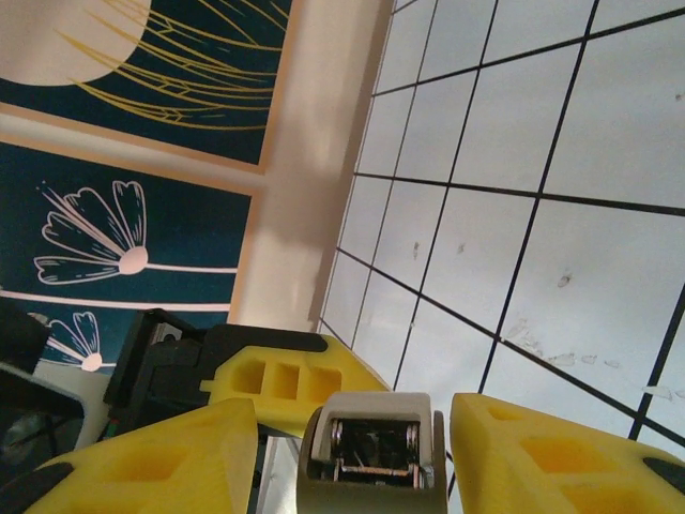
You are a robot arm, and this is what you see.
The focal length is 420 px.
Tell me how far into the scene the point at x=73, y=24 sits, measured from the camera. Give it in metres. Round it.
0.48 m.
I want to know how far the point at x=264, y=85 is from the camera. Give it in metres. Round it.
0.56 m.
How far into the scene is the point at x=364, y=262, counting from the camera (metres)? Round it.
0.49 m.
Compare the point at x=84, y=190 with the point at x=488, y=414: which one is closer to the camera?
The point at x=488, y=414.
depth from camera for the point at x=103, y=107
Give it in metres. Round it.
0.50 m.
Can you tell how far the point at x=225, y=191 is from the camera (metres)? Round it.
0.57 m.
Give me the direct distance from the point at x=225, y=191 to the point at x=364, y=262. Give it in metres. Round it.
0.22 m.
